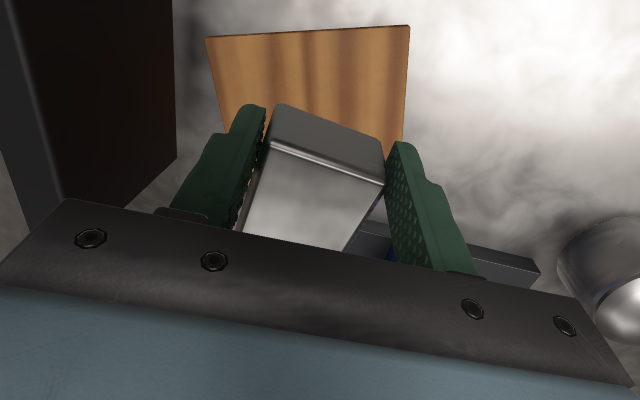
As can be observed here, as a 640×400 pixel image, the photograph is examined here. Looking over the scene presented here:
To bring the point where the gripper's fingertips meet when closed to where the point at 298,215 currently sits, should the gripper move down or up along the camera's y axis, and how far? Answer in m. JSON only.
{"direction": "down", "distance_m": 0.032}

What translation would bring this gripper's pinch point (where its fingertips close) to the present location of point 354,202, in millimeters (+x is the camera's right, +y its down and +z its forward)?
(12, 27, -8)

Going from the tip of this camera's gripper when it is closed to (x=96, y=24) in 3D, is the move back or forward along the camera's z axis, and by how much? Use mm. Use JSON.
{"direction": "forward", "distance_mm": 21}

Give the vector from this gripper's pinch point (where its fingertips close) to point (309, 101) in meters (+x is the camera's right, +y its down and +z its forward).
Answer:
(-0.013, -0.068, 0.166)

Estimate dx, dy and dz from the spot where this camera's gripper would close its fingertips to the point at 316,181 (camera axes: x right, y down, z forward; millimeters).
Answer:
(-4, 18, -14)

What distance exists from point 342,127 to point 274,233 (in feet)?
0.193

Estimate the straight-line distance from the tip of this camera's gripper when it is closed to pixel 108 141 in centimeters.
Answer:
14.2

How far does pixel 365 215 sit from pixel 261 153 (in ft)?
0.172

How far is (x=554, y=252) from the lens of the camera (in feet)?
1.303

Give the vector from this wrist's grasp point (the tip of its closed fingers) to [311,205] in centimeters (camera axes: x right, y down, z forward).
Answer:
(-0.7, 2.8, -0.6)

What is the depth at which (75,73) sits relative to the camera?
0.165m

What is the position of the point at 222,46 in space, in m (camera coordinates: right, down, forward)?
(-0.087, -0.137, 0.299)

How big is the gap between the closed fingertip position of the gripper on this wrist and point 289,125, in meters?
0.020

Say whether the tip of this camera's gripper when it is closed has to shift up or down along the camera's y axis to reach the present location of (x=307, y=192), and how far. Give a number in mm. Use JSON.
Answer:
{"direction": "down", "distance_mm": 22}

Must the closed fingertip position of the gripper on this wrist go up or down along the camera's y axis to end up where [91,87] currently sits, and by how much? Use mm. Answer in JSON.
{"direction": "up", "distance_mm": 35}

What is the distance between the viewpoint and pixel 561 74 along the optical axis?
29.3 centimetres

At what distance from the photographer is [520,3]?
0.882 feet

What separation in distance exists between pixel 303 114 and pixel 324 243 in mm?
61

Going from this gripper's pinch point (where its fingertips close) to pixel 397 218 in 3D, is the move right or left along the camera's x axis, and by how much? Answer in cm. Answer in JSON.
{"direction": "right", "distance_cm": 2.6}

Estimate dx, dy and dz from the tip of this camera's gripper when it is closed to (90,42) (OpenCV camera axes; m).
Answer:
(-0.120, -0.055, 0.019)
